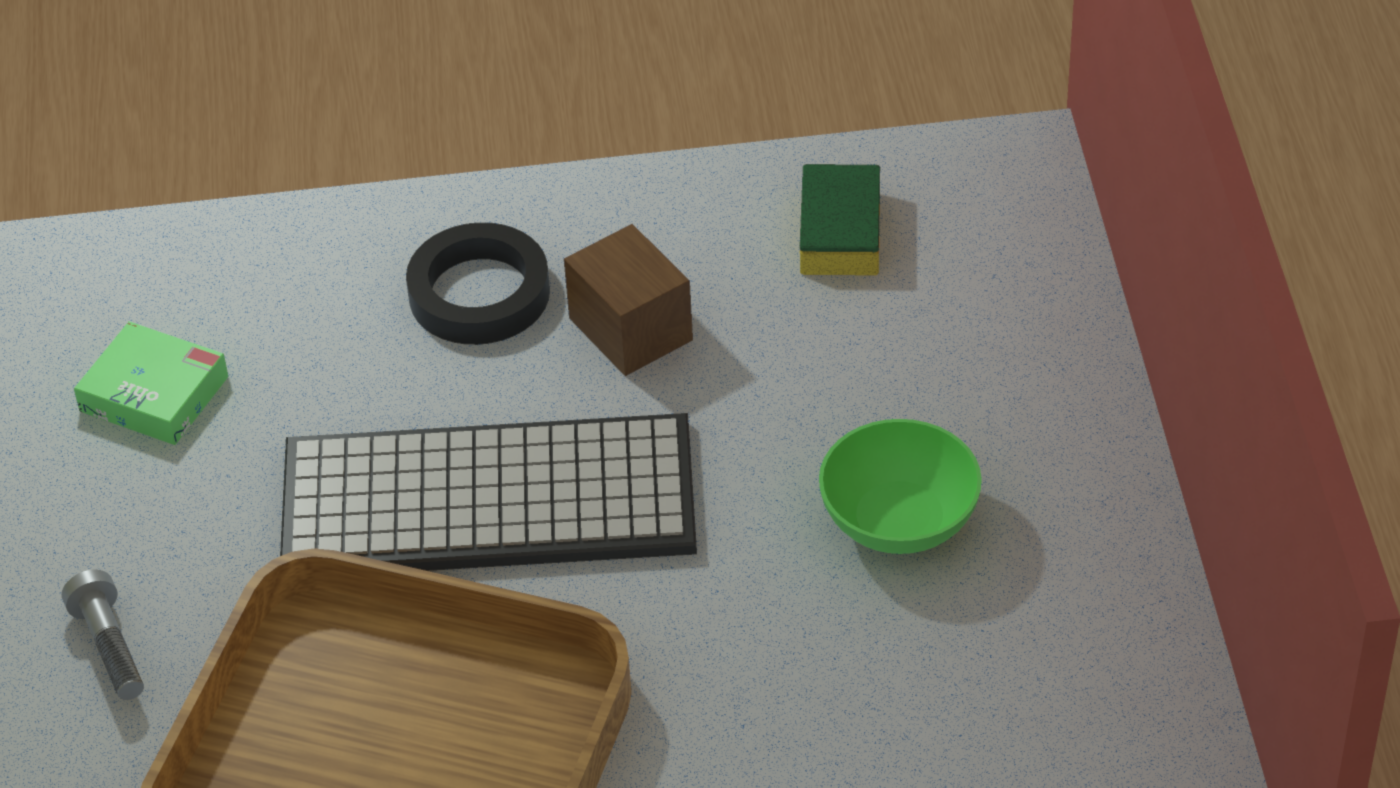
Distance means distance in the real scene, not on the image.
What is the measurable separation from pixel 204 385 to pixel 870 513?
515 millimetres

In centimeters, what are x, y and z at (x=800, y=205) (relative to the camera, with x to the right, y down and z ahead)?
(8.0, -15.0, 261.1)

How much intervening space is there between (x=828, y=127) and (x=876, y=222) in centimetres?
101.9

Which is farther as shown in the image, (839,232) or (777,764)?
(839,232)

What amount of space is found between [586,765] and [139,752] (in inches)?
12.59

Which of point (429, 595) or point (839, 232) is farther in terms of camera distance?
point (839, 232)

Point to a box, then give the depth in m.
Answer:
(151, 382), 2.466 m

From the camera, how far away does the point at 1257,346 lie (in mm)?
2095

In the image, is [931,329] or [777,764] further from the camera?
[931,329]

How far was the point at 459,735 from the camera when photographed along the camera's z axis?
226.0cm

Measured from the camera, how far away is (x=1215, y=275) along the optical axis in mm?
2196

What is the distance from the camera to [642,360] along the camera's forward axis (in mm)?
2490

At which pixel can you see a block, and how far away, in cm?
(628, 299), 245.3 cm

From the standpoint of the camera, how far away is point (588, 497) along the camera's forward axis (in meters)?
2.386

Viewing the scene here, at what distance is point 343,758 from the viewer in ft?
7.383

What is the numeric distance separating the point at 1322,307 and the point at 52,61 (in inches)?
56.36

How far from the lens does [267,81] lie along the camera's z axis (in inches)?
143.25

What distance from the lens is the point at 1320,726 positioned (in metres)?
2.037

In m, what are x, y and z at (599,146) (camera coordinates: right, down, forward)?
(-0.109, -0.268, 3.548)
